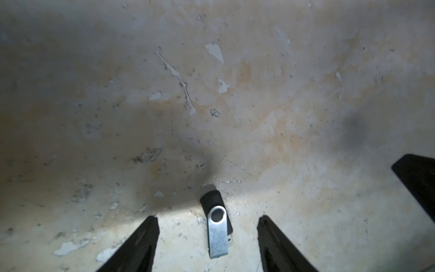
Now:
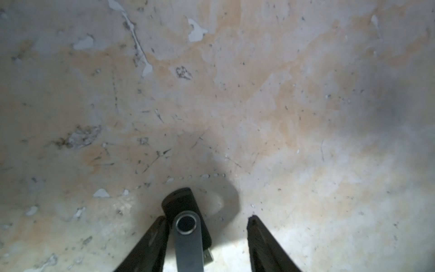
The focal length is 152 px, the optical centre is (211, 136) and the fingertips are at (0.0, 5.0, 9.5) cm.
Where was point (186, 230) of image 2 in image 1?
[217, 219]
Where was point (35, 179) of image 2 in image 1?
[118, 184]
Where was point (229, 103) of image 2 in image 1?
[244, 131]
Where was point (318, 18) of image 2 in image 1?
[301, 75]
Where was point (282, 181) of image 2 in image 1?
[280, 186]
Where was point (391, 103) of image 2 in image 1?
[354, 129]
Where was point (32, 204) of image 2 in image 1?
[115, 201]
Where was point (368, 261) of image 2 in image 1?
[347, 250]
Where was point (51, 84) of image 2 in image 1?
[134, 122]
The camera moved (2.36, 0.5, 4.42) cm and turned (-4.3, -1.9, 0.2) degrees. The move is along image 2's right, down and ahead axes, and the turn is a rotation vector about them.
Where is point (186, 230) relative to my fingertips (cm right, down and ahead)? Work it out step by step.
Match in image 1: (217, 219)
Lens distortion: small
Without the rotation = (217, 219) rotated by (4.3, 1.9, -0.2) degrees = (222, 205)
Parallax in x = 222 - 186 = 36 px
Pixels from centre = 222 - 211 = 11 px
Depth = (focal length * move right - pixels from centre * move ahead) / parallax = (152 * 2.36 - 11 * 4.42) / 36 = (358.72 - 48.62) / 36 = 310.1 / 36 = 8.6 cm
Right of the camera: about -1.4 cm
Down from the camera: about 5.0 cm
From the fingertips = (right, down, depth) - fingertips = (-1.4, 5.0, 8.6) - (0.0, 5.0, 9.5) = (-1.4, 0.0, -0.9) cm
If I closed now, would that point be between the fingertips? yes
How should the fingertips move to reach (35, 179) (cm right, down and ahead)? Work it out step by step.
Match in image 1: (118, 184)
Lens distortion: small
Without the rotation = (118, 184) rotated by (4.3, 1.9, -0.2) degrees = (127, 171)
Parallax in x = 127 - 35 = 92 px
Pixels from centre = 127 - 211 = -84 px
Depth = (focal length * move right - pixels from centre * move ahead) / parallax = (152 * 2.36 - (-84) * 4.42) / 92 = (358.72 - (-371.28)) / 92 = 730 / 92 = 7.9 cm
Right of the camera = (x - centre x) * depth / focal length = (35 - 211) * 7.9 / 152 = -9.1 cm
Down from the camera = (y - centre y) * depth / focal length = (179 - 136) * 7.9 / 152 = 2.2 cm
From the fingertips = (right, down, depth) - fingertips = (-9.1, 2.2, 7.9) - (0.0, 5.0, 9.5) = (-9.1, -2.8, -1.6) cm
If I closed now, would that point be between the fingertips? no
